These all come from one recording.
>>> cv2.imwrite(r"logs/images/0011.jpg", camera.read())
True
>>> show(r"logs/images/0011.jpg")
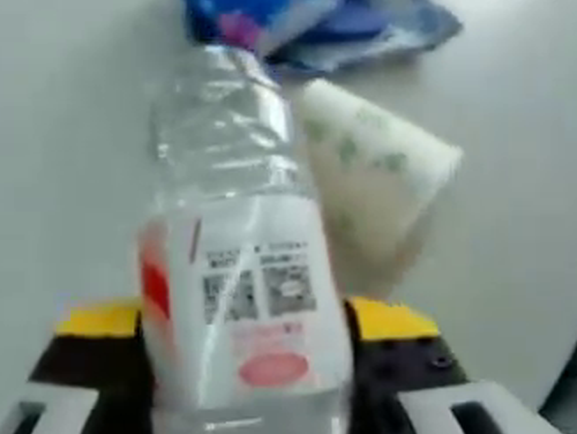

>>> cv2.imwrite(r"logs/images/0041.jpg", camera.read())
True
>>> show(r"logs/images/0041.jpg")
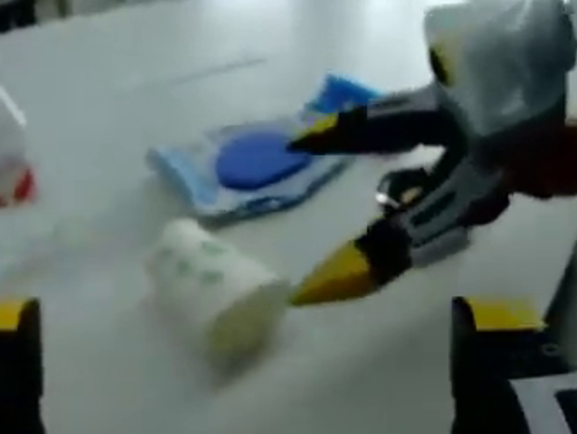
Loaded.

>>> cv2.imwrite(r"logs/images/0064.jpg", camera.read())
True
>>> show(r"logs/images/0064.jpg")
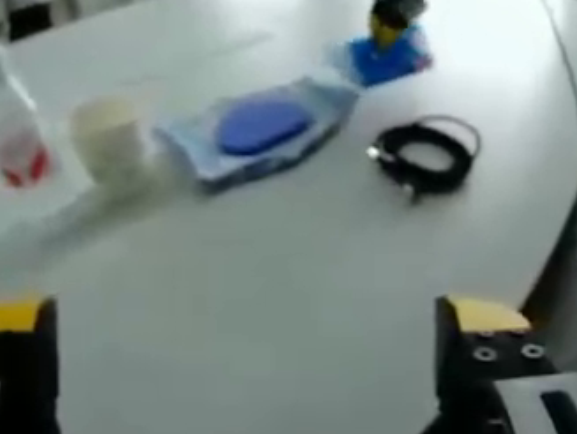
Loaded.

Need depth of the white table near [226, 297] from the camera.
Looks like 26.4 cm.
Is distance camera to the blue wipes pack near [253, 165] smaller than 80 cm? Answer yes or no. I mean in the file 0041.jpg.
yes
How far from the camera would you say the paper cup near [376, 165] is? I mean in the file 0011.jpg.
The paper cup near [376, 165] sits about 15.8 cm away.
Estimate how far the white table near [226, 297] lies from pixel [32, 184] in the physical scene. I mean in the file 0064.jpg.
~18.2 cm
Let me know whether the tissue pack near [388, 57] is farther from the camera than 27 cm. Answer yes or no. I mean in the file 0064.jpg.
yes
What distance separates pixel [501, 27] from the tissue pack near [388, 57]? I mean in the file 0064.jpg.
Around 53.3 cm.
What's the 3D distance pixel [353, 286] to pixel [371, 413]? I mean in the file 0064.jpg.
9.7 cm or so.
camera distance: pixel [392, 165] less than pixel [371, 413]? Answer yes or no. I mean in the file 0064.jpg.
no
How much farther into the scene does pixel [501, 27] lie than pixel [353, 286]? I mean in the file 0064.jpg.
Just about 43.6 cm.
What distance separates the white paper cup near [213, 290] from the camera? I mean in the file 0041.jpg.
That's 20.4 cm.
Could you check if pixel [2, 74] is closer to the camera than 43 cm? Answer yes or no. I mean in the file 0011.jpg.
yes
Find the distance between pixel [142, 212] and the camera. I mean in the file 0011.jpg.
It's about 20.1 cm away.
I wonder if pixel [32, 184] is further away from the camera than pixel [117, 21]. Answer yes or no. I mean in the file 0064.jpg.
no
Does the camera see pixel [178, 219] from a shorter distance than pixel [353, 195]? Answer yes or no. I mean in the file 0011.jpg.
yes
